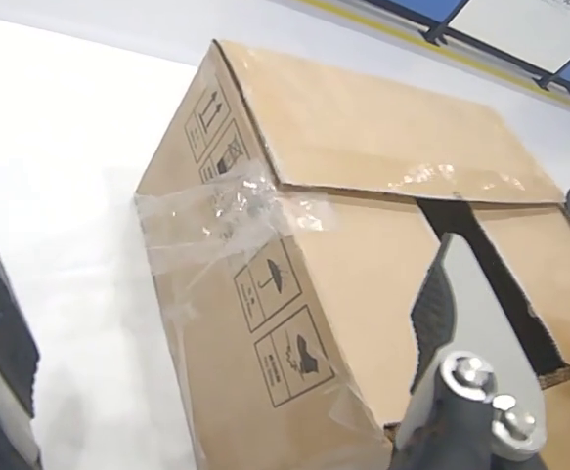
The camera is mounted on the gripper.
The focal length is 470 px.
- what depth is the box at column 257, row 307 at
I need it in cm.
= 24.2
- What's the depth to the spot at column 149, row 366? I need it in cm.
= 31.5
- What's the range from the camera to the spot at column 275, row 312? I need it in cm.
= 23.0
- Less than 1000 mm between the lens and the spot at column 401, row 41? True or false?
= False
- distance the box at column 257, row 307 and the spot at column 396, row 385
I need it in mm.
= 75
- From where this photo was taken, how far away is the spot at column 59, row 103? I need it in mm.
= 399
